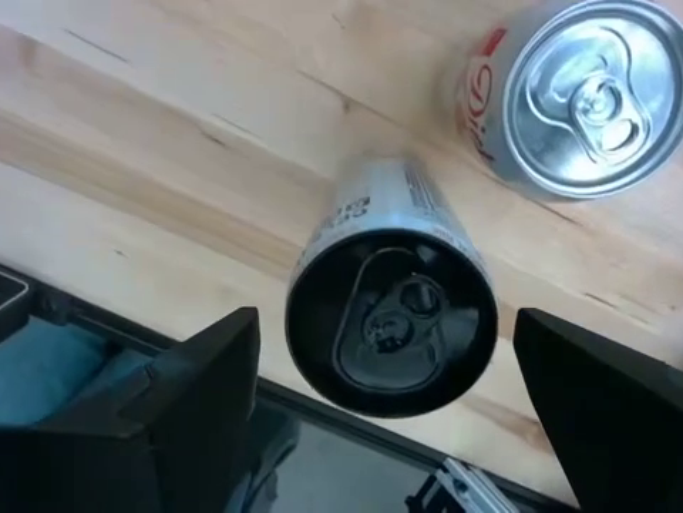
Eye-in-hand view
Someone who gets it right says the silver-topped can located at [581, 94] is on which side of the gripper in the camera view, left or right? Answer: right
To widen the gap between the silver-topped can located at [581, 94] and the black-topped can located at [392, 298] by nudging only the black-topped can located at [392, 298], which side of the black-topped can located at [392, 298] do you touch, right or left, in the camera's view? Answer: right
